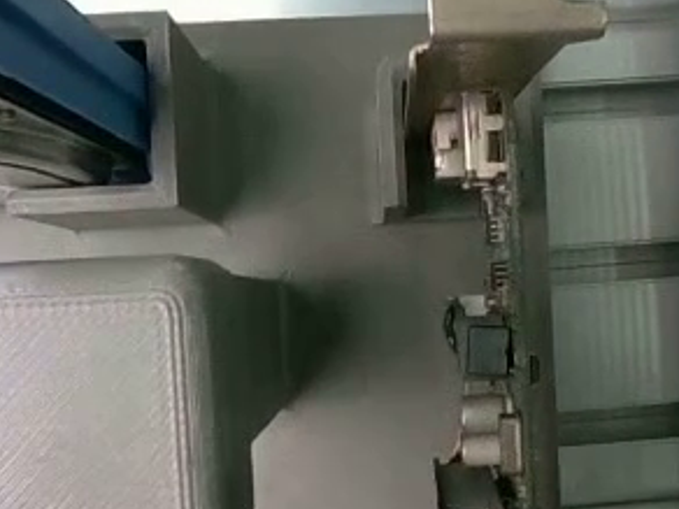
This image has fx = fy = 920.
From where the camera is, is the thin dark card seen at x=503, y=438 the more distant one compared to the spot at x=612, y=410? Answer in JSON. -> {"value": false}
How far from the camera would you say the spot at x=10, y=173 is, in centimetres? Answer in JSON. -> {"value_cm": 16}
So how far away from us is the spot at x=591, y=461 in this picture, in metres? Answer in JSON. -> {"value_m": 0.22}
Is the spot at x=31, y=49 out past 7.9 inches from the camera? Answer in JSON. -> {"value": false}
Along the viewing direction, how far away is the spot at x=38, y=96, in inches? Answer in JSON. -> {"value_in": 5}
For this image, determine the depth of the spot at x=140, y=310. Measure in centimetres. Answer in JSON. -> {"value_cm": 8}
